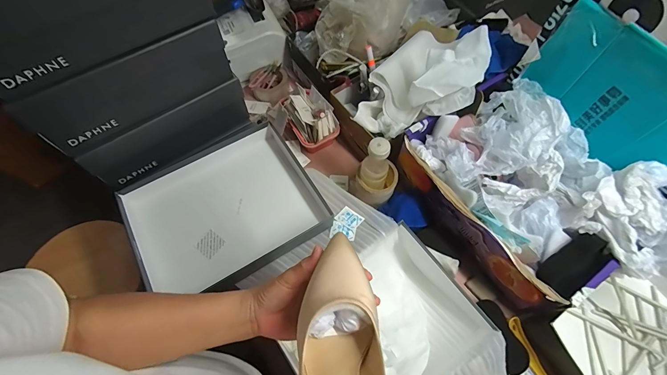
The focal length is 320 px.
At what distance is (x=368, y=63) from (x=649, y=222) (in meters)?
0.60

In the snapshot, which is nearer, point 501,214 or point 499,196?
point 501,214

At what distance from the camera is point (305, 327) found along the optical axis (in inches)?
11.67

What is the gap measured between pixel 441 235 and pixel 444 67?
33.4cm

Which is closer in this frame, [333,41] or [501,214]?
[501,214]

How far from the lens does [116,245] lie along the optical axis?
0.77m

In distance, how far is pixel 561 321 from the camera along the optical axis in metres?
0.61

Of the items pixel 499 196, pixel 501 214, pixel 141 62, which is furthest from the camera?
pixel 499 196

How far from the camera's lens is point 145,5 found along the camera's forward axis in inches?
15.97

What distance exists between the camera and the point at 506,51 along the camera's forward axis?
71.4 centimetres

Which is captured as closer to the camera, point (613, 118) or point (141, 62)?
point (141, 62)

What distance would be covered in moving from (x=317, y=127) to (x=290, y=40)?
0.28 m

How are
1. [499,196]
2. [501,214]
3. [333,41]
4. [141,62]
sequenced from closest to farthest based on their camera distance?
[141,62]
[501,214]
[499,196]
[333,41]

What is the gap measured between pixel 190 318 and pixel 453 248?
511mm

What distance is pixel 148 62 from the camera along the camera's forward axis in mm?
479

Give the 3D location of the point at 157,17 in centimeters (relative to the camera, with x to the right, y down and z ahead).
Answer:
(-23.9, -23.2, 42.9)

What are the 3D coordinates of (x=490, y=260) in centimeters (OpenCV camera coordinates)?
(29.2, 13.6, 58.9)

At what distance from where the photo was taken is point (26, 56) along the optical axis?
1.219ft

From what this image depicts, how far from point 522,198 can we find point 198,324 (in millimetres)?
551

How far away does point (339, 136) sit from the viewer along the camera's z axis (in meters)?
0.77

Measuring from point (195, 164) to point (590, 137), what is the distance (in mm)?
749

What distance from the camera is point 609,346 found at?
0.58 m

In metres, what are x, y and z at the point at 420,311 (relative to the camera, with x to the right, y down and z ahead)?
(0.166, 0.234, 0.599)
